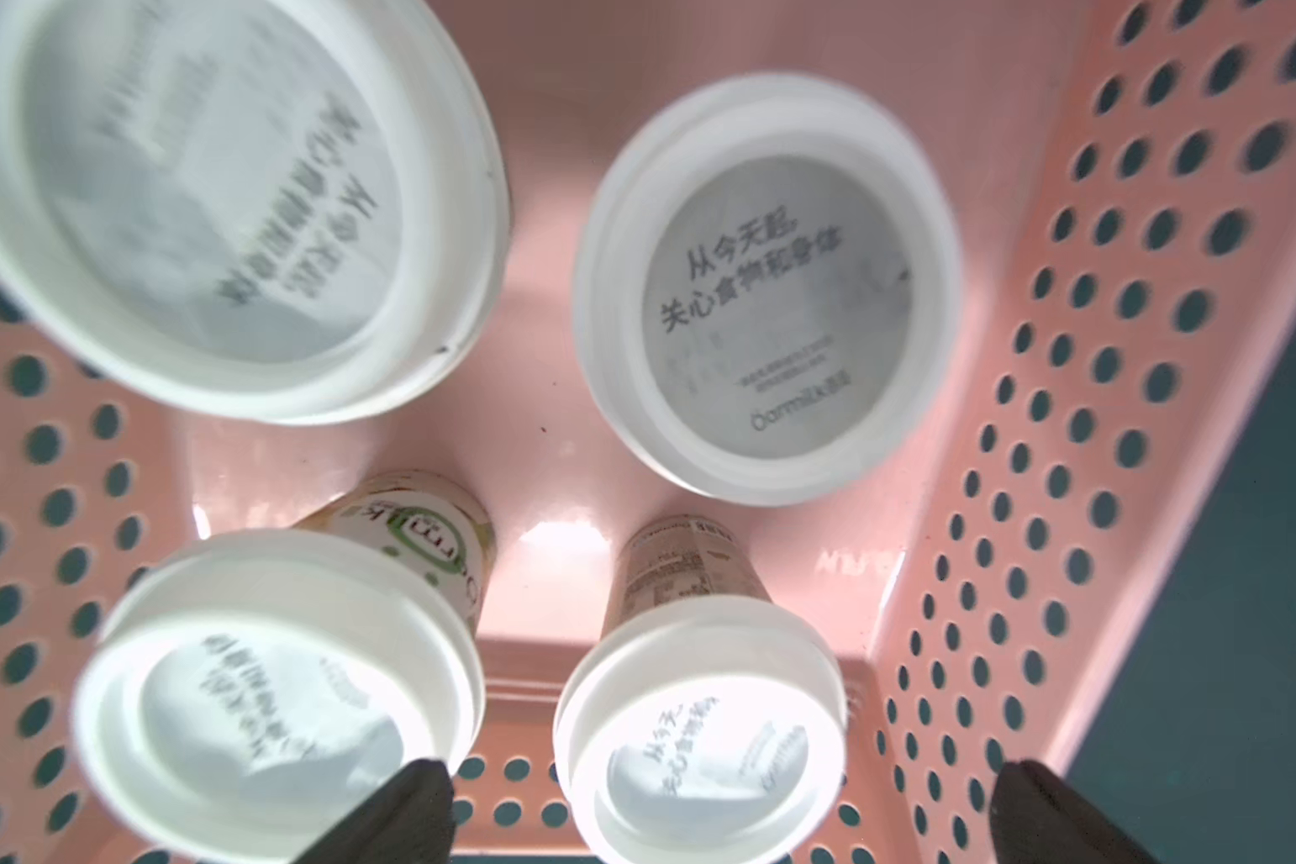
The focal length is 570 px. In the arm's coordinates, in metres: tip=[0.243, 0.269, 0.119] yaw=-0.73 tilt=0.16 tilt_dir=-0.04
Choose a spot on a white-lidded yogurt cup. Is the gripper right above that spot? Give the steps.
White-lidded yogurt cup: at (698, 733)
Going straight down, the gripper lands at: (700, 682)
Gap right in the picture ~ 0.000 m
Gap up in the picture ~ -0.015 m
Picture right, in the arm's axes = (cos(yaw), sin(yaw)) = (cos(-0.73), sin(-0.73)) = (0.745, -0.667)
Picture up, in the arm's axes = (-sin(yaw), cos(yaw)) = (0.667, 0.745)
Move = gap right * picture right + gap up * picture up = 0.000 * (0.745, -0.667) + (-0.015) * (0.667, 0.745) = (-0.010, -0.011) m
New position = tip + move = (0.243, 0.269) + (-0.010, -0.011) = (0.233, 0.258) m
Distance to move = sqrt((-0.010)**2 + (-0.011)**2) = 0.015 m
Lined up (within 0.02 m)? 0.015 < 0.02, so yes
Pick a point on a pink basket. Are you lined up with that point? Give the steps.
Pink basket: at (1158, 127)
Going straight down, the gripper lands at: (700, 682)
Gap right in the picture ~ 0.118 m
Gap up in the picture ~ 0.108 m
Picture right, in the arm's axes = (cos(yaw), sin(yaw)) = (cos(-0.73), sin(-0.73)) = (0.745, -0.667)
Picture up, in the arm's axes = (-sin(yaw), cos(yaw)) = (0.667, 0.745)
Move = gap right * picture right + gap up * picture up = 0.118 * (0.745, -0.667) + 0.108 * (0.667, 0.745) = (0.160, 0.002) m
New position = tip + move = (0.243, 0.269) + (0.160, 0.002) = (0.403, 0.271) m
Distance to move = sqrt(0.160**2 + 0.002**2) = 0.160 m
Lined up (within 0.02 m)? 0.160 >= 0.02, so no
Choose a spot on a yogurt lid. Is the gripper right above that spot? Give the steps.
Yogurt lid: at (284, 670)
Going straight down, the gripper lands at: (700, 682)
Gap right in the picture ~ -0.085 m
Gap up in the picture ~ 0.004 m
Picture right, in the arm's axes = (cos(yaw), sin(yaw)) = (cos(-0.73), sin(-0.73)) = (0.745, -0.667)
Picture up, in the arm's axes = (-sin(yaw), cos(yaw)) = (0.667, 0.745)
Move = gap right * picture right + gap up * picture up = -0.085 * (0.745, -0.667) + 0.004 * (0.667, 0.745) = (-0.061, 0.060) m
New position = tip + move = (0.243, 0.269) + (-0.061, 0.060) = (0.182, 0.329) m
Distance to move = sqrt((-0.061)**2 + 0.060**2) = 0.086 m
Lined up (within 0.02 m)? 0.086 >= 0.02, so no
